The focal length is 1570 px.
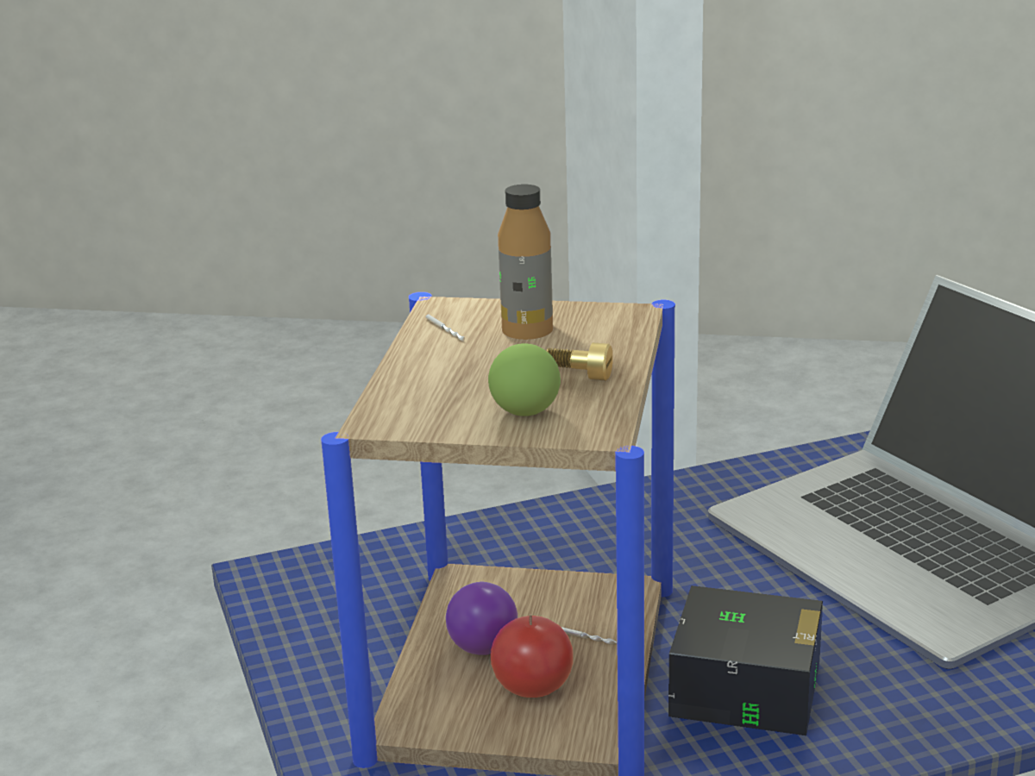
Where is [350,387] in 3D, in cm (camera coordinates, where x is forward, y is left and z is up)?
(389.4, 41.5, 0.1)

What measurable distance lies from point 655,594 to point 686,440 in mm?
1640

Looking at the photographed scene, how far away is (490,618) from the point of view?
141.1 cm

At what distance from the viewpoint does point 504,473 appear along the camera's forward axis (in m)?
3.457

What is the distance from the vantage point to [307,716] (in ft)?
4.596

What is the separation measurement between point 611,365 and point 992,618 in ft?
1.572

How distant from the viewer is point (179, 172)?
4.193m

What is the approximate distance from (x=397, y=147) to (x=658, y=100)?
4.408 ft

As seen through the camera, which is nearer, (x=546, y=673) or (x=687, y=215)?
(x=546, y=673)

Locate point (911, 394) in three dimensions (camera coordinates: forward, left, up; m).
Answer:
(1.762, -0.442, -0.007)

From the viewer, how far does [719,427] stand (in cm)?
362.6

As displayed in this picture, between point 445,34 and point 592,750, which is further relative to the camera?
point 445,34

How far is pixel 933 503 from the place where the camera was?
1682 mm

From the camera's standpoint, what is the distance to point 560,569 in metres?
1.610

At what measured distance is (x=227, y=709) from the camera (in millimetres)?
2714

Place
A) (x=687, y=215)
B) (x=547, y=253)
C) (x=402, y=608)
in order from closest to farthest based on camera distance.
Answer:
(x=547, y=253) → (x=402, y=608) → (x=687, y=215)

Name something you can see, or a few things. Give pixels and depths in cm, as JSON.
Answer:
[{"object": "bolt", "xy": [586, 359], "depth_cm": 128.2}, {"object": "ball", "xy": [479, 616], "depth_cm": 141.0}]

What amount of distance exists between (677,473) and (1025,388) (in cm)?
39.1
